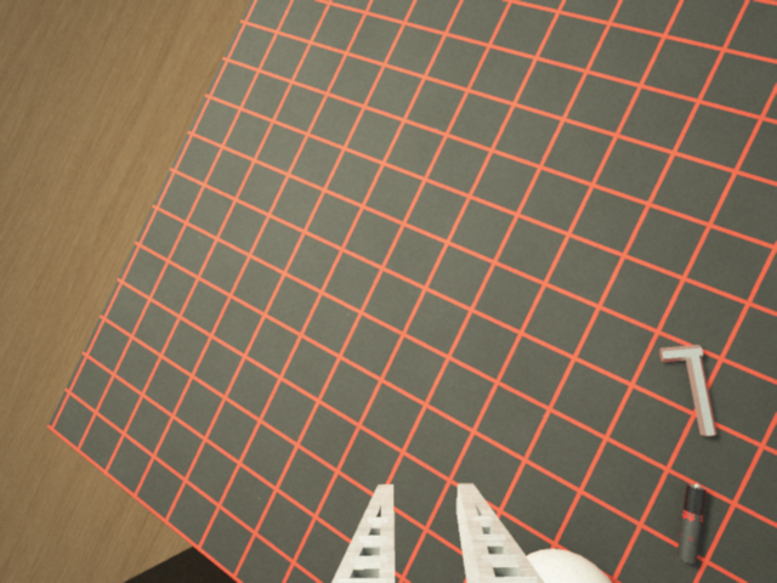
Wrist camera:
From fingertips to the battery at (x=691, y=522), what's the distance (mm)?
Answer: 237 mm
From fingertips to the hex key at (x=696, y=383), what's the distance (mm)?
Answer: 239 mm
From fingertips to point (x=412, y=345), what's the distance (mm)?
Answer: 224 mm
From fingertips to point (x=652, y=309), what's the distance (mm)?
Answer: 247 mm
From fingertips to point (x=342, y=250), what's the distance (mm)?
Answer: 273 mm
